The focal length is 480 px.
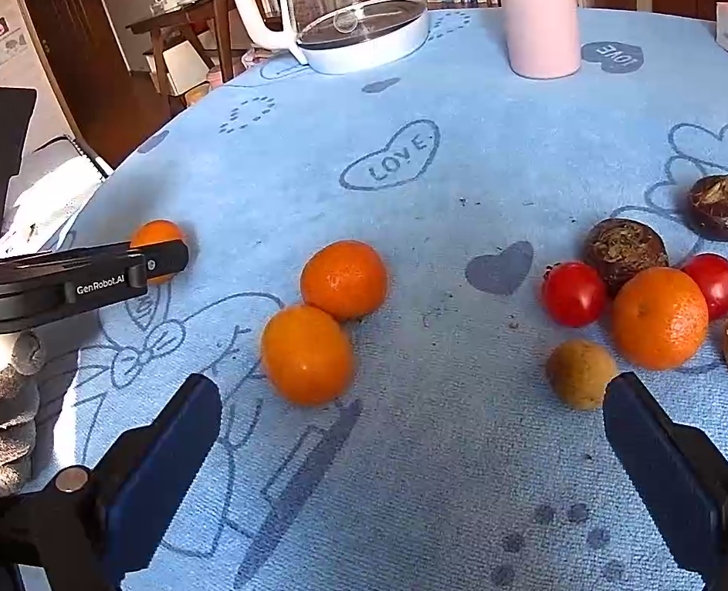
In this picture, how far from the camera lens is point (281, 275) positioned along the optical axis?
261mm

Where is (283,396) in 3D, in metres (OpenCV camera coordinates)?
(-0.033, 0.041, 0.188)

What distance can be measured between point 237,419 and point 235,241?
131 millimetres

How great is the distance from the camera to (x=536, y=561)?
5.09 inches

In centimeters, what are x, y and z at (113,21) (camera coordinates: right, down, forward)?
(-274.6, -277.7, 391.2)

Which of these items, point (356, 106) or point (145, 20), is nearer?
point (356, 106)

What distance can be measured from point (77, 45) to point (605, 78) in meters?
5.269

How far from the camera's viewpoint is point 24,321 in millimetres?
152

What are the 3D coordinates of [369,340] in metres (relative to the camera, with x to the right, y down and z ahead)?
(0.002, 0.020, 0.214)

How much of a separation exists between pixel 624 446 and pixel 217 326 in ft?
0.676

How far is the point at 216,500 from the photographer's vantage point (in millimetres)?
173

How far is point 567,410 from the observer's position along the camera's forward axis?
0.164 meters

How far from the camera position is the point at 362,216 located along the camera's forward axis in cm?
27.7

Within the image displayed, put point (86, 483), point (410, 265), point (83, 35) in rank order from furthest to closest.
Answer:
1. point (83, 35)
2. point (410, 265)
3. point (86, 483)

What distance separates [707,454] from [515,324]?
13.3 cm

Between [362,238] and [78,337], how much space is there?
7.64 inches

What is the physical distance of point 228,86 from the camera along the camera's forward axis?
1.605ft

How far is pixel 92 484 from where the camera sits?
69 mm

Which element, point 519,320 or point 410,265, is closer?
point 519,320

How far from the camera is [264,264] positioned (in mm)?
271

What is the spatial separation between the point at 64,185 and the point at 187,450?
1.858m

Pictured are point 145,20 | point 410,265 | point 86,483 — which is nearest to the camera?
point 86,483

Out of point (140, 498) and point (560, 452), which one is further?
point (560, 452)
